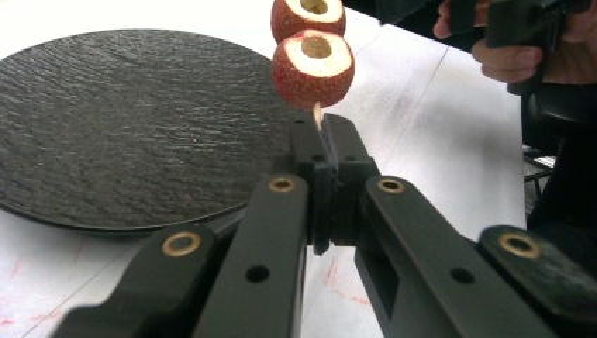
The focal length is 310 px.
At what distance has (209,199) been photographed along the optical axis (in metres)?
0.161

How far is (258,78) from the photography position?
256mm

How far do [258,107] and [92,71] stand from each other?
0.125 m

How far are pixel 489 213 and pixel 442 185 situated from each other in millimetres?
37

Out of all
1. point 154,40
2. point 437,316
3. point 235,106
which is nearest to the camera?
point 437,316

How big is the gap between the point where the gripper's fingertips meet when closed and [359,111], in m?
0.190

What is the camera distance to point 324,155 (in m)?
0.095

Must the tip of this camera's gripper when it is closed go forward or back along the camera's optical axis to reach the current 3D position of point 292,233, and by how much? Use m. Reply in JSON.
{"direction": "back", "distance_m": 0.044}

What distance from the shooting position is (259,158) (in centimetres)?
19.5

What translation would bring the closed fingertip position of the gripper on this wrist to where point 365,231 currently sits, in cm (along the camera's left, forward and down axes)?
(-1.4, -2.2, 2.2)

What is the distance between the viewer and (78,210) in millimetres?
140

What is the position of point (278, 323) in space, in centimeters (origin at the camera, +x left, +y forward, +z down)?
(0.3, 4.4, 2.2)

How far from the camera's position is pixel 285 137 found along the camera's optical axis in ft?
0.694

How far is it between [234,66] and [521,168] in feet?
0.881

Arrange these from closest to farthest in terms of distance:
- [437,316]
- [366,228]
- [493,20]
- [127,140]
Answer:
[437,316] → [366,228] → [493,20] → [127,140]

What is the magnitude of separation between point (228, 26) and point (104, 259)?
302 mm

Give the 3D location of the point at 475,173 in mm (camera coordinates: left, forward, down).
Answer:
(-147, 252, 4)

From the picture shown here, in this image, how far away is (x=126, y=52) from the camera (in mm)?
246

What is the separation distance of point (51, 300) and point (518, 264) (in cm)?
17.1

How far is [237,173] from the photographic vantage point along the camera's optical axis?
0.595 feet

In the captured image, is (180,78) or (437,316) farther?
(180,78)

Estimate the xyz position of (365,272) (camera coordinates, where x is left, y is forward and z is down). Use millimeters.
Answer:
(-19, 87, 29)

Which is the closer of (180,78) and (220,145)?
(220,145)

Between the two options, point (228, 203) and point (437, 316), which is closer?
point (437, 316)

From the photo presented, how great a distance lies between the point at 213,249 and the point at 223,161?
13.5 cm

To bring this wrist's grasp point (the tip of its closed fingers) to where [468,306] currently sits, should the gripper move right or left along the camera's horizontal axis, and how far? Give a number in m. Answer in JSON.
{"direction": "right", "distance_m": 0.021}

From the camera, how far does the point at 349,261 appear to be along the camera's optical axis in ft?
0.569
